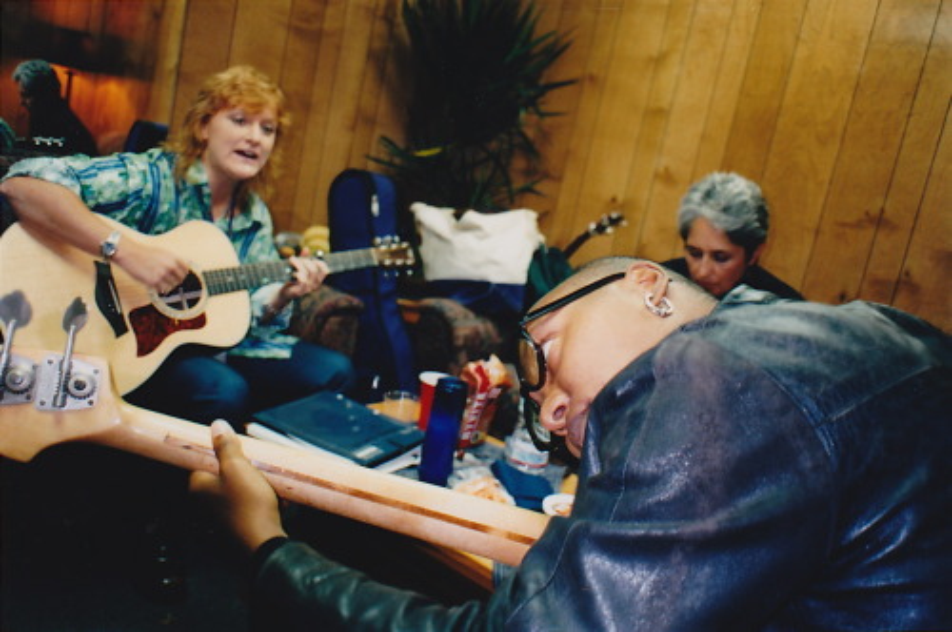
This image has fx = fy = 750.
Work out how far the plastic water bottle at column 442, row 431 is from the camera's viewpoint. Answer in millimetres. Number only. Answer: 1360
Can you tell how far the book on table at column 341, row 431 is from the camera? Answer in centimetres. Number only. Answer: 142
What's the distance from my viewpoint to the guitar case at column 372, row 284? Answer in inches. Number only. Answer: 95
